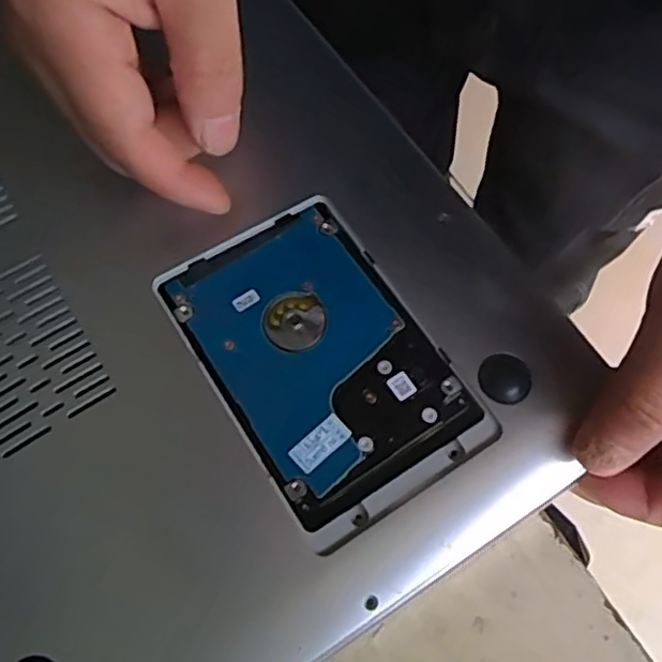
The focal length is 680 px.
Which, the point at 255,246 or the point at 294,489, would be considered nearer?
the point at 294,489

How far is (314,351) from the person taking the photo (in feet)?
0.786

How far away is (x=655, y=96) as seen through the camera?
42.9 centimetres

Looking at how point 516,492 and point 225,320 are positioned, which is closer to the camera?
point 516,492

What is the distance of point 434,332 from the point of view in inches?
9.53

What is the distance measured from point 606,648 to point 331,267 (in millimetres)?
158

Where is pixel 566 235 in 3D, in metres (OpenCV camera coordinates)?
(0.202, -0.082, 0.584)

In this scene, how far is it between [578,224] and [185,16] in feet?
1.417

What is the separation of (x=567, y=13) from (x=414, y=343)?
26.7 centimetres

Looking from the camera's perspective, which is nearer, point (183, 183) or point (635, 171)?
point (183, 183)

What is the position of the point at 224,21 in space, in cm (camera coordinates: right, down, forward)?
(-3.3, -9.6, 21.2)

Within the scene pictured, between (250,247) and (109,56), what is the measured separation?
0.082m

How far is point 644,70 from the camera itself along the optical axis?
0.412m

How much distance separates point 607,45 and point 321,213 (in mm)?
254

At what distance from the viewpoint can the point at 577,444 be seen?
0.717 ft

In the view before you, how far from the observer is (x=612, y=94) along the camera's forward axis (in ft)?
1.434

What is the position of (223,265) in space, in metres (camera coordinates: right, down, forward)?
(-0.040, -0.024, 0.252)

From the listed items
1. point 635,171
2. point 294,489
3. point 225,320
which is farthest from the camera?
point 635,171

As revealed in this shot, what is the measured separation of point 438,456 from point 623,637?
8.3 centimetres

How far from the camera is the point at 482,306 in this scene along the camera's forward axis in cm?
24.7

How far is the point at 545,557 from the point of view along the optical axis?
23.0 centimetres

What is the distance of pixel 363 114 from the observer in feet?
0.934

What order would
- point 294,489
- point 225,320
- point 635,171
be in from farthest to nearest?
point 635,171
point 225,320
point 294,489
